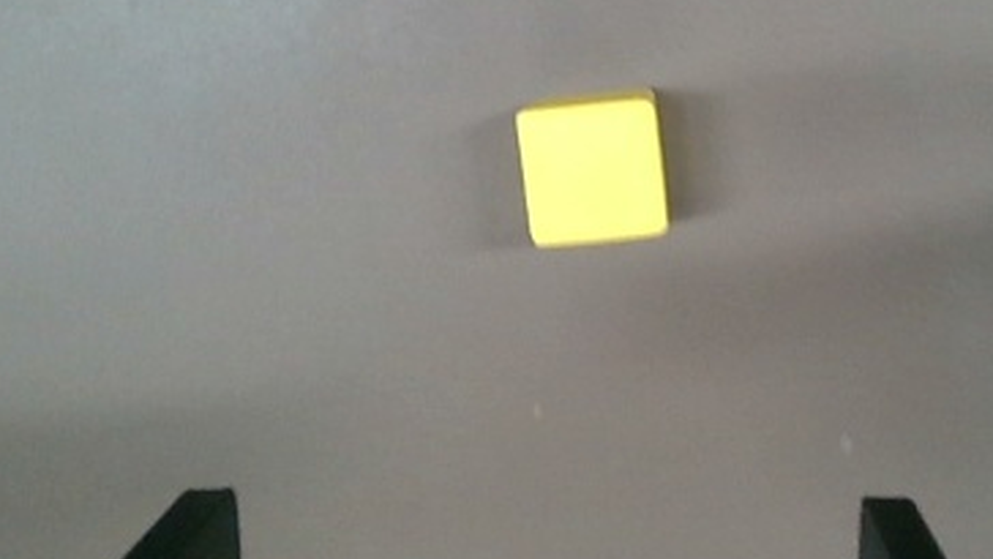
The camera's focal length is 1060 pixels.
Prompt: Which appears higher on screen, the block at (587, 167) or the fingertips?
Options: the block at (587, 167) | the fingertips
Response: the block at (587, 167)

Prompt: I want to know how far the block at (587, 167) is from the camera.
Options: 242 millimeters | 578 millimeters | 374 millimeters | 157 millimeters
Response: 374 millimeters

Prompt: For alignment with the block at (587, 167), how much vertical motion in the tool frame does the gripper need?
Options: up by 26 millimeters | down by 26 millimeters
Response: up by 26 millimeters

